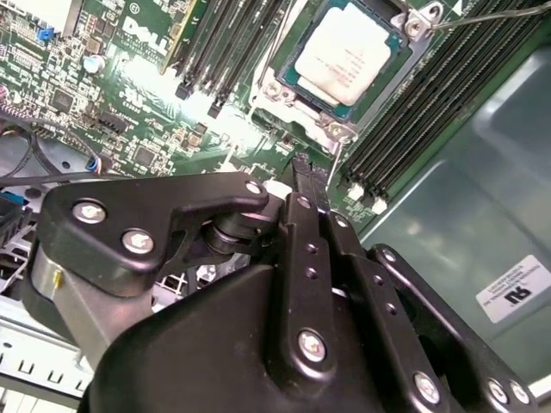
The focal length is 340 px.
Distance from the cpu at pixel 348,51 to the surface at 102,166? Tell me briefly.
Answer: That's roughly 16.9 cm.
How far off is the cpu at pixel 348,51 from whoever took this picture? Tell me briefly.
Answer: About 18.8 cm.
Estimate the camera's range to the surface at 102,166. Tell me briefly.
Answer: I'd say 22.4 cm.
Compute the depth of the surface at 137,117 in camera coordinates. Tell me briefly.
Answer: Roughly 21.8 cm.
